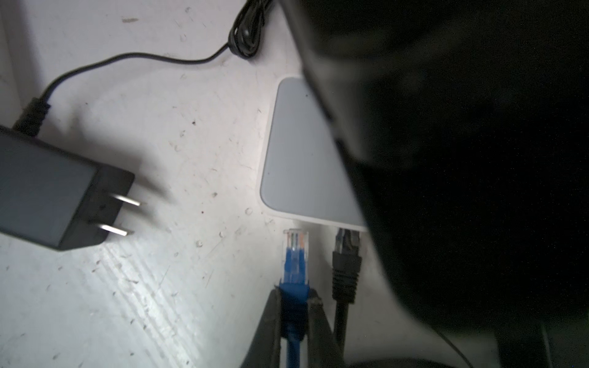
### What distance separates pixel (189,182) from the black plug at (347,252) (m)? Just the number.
0.090

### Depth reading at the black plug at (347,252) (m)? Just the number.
0.106

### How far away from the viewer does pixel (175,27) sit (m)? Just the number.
0.122

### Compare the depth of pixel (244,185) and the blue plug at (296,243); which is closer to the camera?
blue plug at (296,243)

